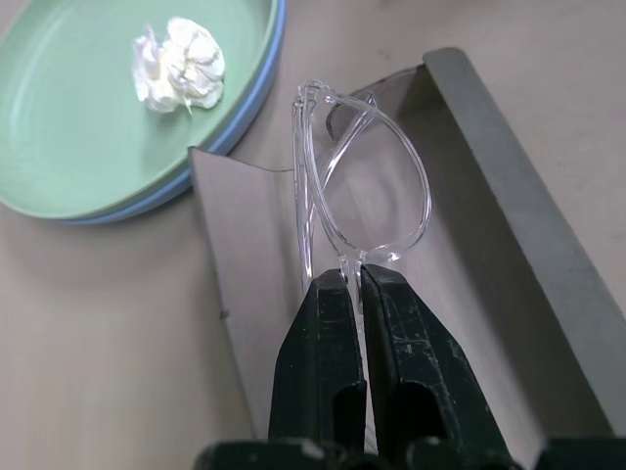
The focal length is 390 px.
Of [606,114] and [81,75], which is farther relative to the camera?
[81,75]

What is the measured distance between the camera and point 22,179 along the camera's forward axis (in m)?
0.23

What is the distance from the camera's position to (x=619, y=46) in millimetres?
147

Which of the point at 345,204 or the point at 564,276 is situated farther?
the point at 345,204

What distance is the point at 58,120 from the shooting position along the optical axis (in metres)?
0.24

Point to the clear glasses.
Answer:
(367,187)

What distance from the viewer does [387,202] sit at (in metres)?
0.15

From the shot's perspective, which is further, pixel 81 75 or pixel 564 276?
pixel 81 75

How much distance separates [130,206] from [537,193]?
0.17 meters

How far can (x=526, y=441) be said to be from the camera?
0.392ft

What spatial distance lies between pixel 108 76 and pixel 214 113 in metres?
0.09

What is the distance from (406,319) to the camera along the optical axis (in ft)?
0.23

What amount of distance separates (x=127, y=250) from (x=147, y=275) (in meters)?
0.02

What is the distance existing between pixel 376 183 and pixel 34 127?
0.23 metres

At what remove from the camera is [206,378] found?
0.17 meters

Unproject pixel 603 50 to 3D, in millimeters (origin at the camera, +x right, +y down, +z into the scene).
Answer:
(114, -73, 148)

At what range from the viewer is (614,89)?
143 millimetres

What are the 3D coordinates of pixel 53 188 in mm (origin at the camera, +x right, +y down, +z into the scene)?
(-151, -28, 222)
